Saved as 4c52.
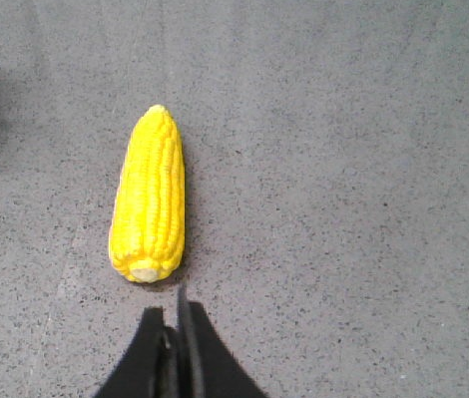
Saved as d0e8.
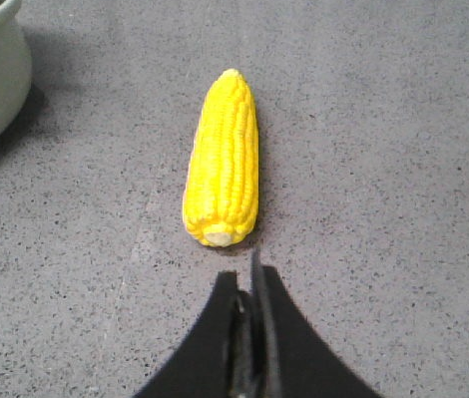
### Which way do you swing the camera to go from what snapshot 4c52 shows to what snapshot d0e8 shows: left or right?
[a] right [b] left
b

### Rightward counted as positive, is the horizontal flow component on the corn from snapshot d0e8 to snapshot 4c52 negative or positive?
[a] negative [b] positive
a

